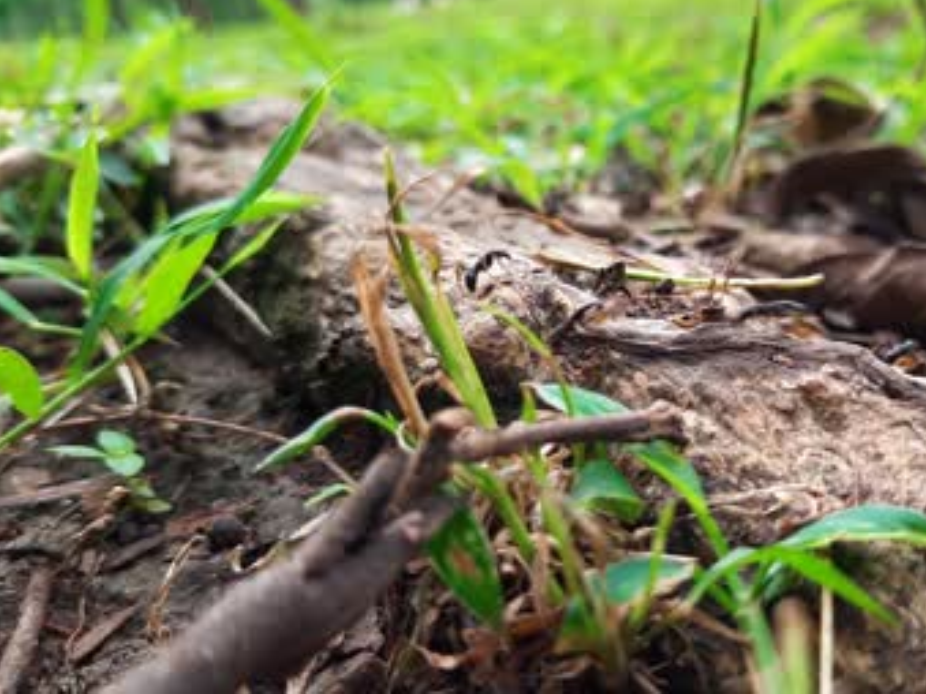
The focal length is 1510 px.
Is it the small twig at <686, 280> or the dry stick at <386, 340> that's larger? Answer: the small twig
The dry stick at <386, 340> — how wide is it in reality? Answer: 0.004 m
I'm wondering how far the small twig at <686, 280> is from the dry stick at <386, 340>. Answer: 0.075 m
